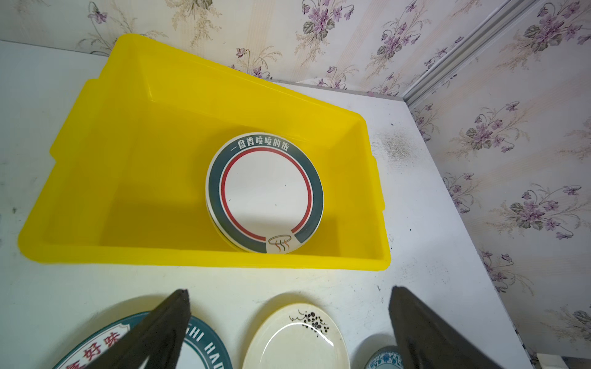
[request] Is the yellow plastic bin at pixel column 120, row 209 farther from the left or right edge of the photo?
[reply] Right
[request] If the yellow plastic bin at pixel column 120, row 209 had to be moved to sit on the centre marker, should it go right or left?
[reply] Right
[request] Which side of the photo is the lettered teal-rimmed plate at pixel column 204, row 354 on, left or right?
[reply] Left
